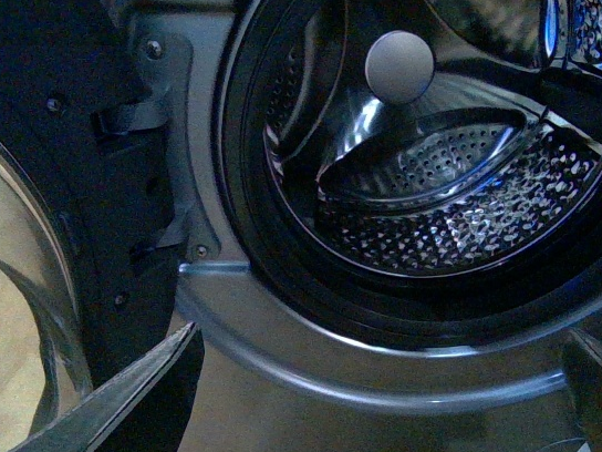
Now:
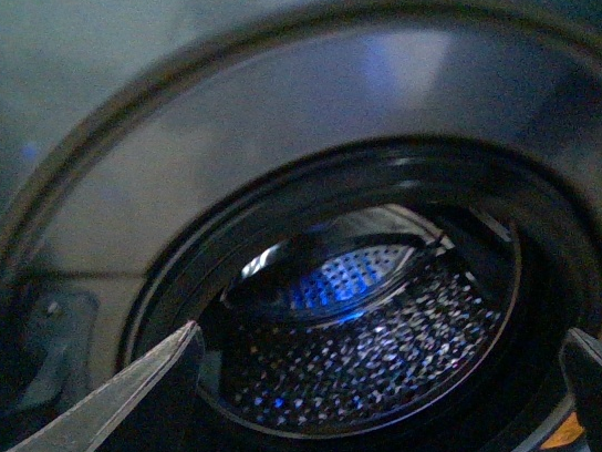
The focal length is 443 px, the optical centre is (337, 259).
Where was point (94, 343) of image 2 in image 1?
[192, 92]
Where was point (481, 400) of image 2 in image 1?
[589, 230]
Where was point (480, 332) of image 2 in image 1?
[593, 174]
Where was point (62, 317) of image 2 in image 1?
[163, 56]
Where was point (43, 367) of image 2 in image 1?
[150, 101]
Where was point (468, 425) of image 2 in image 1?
[572, 258]
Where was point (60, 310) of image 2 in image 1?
[161, 49]
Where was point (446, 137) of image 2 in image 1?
out of view
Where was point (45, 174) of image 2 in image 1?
out of view
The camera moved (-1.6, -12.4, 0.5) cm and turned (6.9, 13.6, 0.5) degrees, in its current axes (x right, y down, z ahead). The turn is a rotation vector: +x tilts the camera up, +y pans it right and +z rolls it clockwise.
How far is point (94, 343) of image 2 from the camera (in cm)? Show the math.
In image 1: (192, 92)
Lens distortion: small
Without the rotation = (192, 92) rotated by (-6.9, -13.6, -0.5) degrees = (71, 137)
Disparity in y = 137 - 343 = -206 px
Pixels from centre = 137 - 259 = -122 px
Depth = (focal length * move down - pixels from centre * move ahead) / disparity = (443 * (-12.4) - (-122) * 0.5) / (-206) = (-5493.2 - (-61)) / (-206) = -5432.2 / (-206) = 26.4 cm
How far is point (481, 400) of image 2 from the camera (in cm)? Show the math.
In image 1: (589, 230)
Lens distortion: small
Without the rotation = (589, 230) rotated by (-6.9, -13.6, -0.5) degrees = (464, 282)
Disparity in y = 282 - 400 = -118 px
Pixels from centre = 282 - 259 = 23 px
Depth = (focal length * move down - pixels from centre * move ahead) / disparity = (443 * (-12.4) - 23 * 0.5) / (-118) = (-5493.2 - 11.5) / (-118) = -5504.7 / (-118) = 46.6 cm
